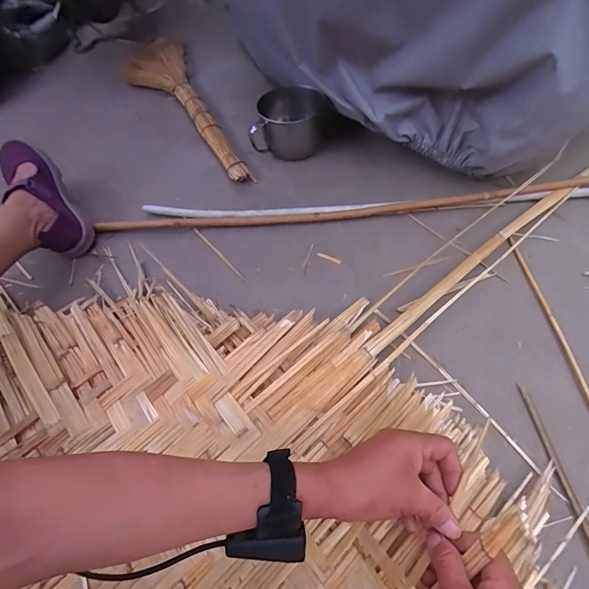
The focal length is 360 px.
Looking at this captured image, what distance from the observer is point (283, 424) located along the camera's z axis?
1.446 feet

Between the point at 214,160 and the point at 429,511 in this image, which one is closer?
the point at 429,511

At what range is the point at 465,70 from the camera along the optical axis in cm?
51.0

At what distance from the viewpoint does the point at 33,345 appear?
20.49 inches

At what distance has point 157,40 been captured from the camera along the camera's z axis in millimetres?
1123

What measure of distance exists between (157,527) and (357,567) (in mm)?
215

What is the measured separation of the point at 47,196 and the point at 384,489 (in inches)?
27.17

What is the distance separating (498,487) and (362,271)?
342mm

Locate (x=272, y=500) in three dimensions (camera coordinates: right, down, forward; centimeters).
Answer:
(-1.7, 16.2, 28.6)

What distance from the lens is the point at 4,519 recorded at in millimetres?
224

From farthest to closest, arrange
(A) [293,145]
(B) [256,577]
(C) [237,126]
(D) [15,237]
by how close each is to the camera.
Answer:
(C) [237,126] → (A) [293,145] → (D) [15,237] → (B) [256,577]

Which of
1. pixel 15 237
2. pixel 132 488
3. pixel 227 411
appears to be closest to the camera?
pixel 132 488

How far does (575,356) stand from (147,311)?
616 mm

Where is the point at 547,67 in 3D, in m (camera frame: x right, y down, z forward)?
(0.311, -0.279, 0.447)

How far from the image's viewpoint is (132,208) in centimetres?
70.5

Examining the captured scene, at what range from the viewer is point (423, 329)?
0.51m

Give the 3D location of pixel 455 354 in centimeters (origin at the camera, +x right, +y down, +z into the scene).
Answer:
(22.6, 8.5, 51.1)

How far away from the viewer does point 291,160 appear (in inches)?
31.20

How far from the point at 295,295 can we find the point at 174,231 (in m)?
0.28

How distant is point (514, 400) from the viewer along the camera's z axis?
0.47 meters

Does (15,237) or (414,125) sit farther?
(414,125)

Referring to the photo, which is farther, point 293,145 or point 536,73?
point 293,145

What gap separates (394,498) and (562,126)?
53.8 cm
